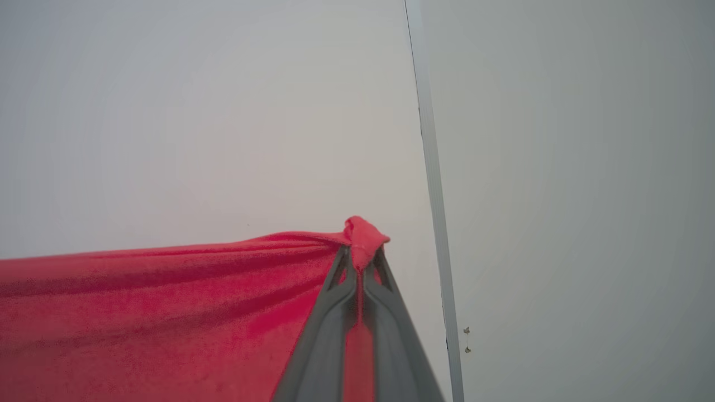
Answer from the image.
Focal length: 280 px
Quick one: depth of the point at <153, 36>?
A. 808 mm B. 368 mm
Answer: B
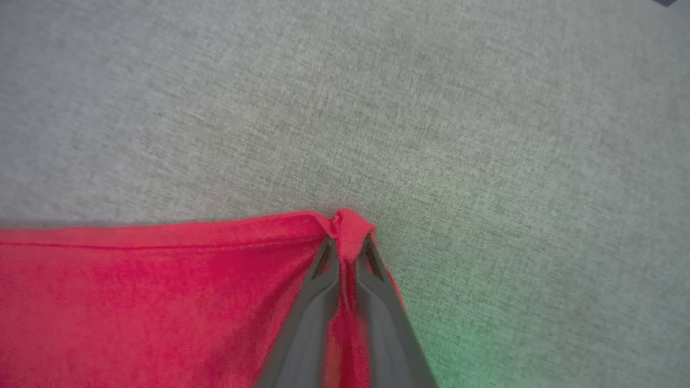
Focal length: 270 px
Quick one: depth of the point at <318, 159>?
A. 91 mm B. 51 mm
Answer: A
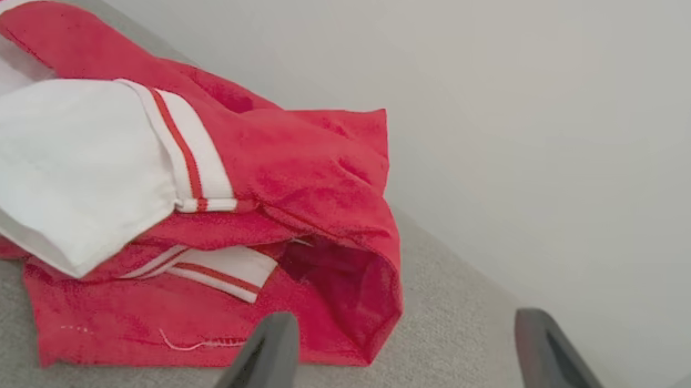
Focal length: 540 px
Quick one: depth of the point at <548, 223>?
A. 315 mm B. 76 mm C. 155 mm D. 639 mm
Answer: D
